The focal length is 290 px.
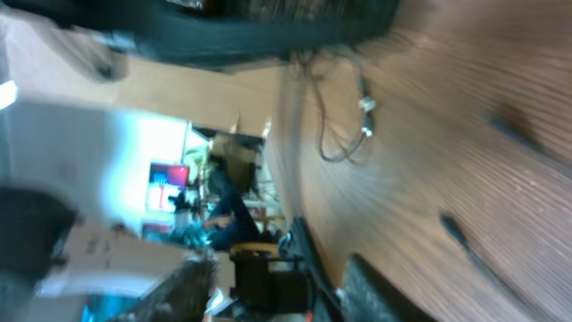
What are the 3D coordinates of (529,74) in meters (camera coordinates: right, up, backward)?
(0.192, 0.066, -0.225)

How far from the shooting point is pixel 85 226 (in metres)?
0.30

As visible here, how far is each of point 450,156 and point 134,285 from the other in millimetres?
354

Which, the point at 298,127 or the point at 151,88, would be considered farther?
the point at 151,88

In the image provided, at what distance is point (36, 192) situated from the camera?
290mm

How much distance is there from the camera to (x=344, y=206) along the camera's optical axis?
1.463ft

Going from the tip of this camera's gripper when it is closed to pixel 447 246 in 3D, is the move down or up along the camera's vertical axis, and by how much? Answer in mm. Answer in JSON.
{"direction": "down", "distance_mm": 47}

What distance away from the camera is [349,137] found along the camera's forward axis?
46.4 cm

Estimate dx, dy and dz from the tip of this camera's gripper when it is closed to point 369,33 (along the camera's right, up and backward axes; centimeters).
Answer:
(2.5, 7.2, 1.0)

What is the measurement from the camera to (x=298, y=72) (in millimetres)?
742

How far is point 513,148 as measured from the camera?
0.748ft

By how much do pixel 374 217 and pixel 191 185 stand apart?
8.965 feet

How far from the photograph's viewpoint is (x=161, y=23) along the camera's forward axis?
83 millimetres

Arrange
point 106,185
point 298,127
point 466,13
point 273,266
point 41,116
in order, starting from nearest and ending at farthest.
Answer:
point 466,13 → point 273,266 → point 298,127 → point 41,116 → point 106,185

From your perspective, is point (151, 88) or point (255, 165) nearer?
point (151, 88)

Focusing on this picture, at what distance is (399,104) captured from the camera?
361mm

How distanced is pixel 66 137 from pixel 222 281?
389.4cm

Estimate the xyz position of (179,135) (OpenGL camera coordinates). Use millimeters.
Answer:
(-1325, 305, -3681)

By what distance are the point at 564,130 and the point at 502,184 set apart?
0.180 ft

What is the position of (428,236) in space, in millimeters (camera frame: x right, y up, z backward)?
(147, -78, -292)

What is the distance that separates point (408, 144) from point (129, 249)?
13.18 inches

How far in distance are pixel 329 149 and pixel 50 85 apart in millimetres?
747

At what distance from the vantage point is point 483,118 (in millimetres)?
256

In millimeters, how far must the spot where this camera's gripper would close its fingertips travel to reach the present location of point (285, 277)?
369

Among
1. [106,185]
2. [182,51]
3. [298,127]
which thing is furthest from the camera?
[106,185]

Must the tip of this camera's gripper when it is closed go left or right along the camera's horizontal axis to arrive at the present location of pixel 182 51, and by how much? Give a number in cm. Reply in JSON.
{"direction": "left", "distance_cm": 2.9}

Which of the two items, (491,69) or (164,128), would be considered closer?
(491,69)
